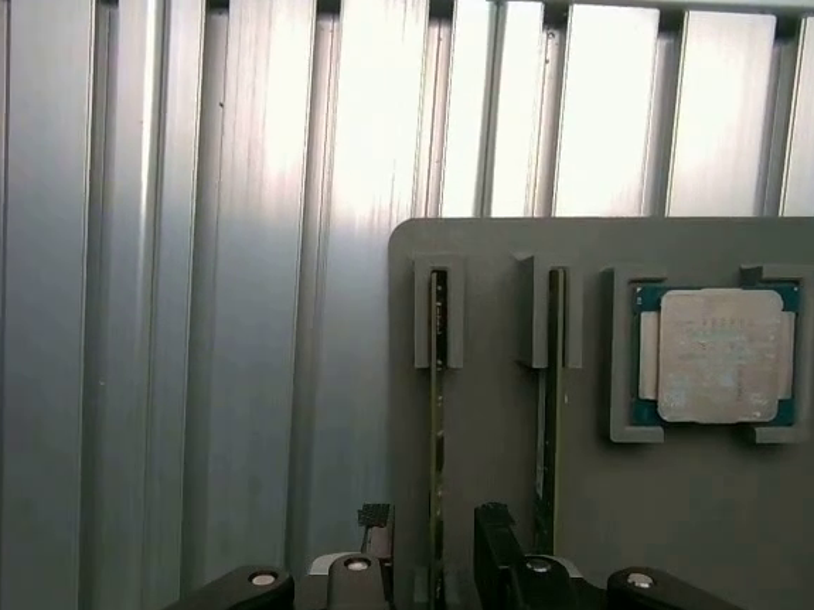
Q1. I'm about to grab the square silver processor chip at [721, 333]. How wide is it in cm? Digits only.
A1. 3.9

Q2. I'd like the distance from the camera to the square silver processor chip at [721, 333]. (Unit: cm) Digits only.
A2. 17.7

